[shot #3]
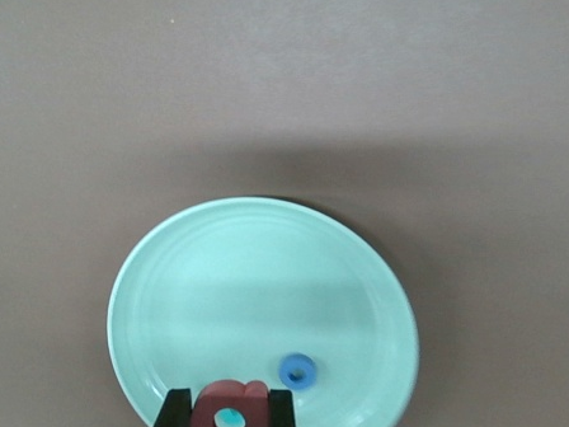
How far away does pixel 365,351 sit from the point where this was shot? 12.6 in
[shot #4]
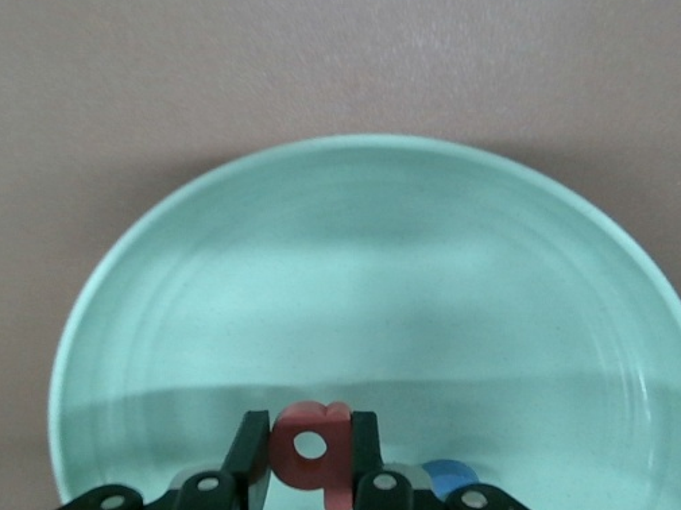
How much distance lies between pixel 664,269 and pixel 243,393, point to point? 5.5 in
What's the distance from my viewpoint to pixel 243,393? 6.9 in
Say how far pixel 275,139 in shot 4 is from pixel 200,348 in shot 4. 2.8 in
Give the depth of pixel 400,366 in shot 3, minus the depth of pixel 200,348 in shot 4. 5.2 in
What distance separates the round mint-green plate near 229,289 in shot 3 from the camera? 12.7 in
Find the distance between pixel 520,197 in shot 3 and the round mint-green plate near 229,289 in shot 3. 7.3 in
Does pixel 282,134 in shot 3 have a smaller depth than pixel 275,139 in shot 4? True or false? False
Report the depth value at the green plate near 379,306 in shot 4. 6.5 in
